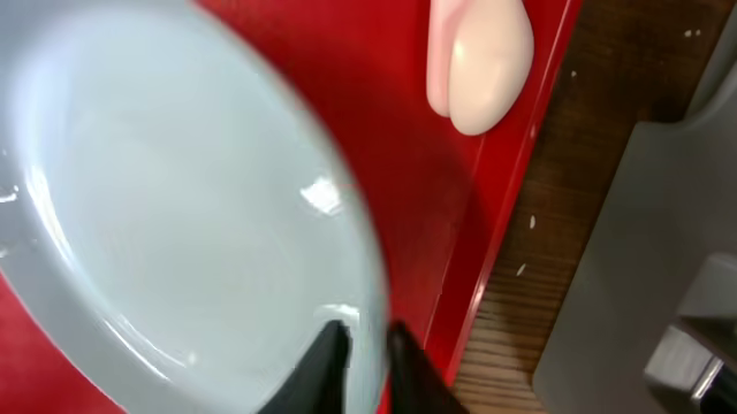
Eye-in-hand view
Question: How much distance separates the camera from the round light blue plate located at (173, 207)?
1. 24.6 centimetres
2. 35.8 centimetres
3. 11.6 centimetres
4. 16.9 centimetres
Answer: 4.

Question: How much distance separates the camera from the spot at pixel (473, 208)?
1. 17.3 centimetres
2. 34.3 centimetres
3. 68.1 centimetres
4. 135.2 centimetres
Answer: 1.

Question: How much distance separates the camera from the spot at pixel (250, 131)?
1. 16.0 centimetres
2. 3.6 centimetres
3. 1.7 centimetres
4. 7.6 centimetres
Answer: 1.

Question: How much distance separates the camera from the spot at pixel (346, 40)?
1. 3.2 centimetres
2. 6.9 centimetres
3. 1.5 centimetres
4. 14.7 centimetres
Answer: 4.

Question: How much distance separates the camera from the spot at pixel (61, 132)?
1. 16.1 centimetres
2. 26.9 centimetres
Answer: 1.

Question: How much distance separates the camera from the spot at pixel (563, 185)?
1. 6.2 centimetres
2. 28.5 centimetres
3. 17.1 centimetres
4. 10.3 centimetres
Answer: 3.

